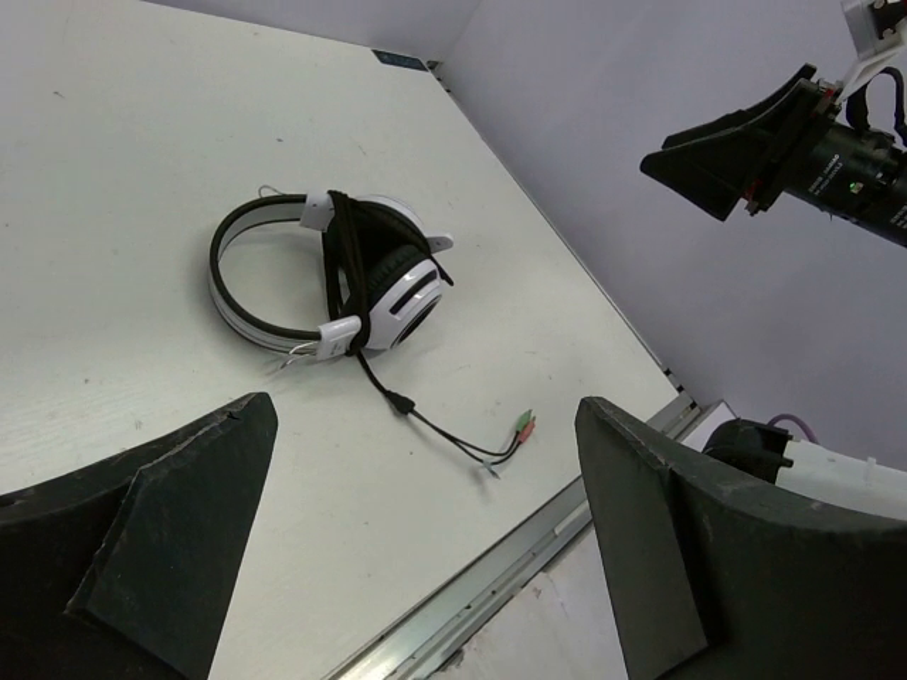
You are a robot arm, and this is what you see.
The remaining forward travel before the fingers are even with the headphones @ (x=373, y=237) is 30 centimetres.
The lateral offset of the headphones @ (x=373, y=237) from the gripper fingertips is 6 centimetres to the left.
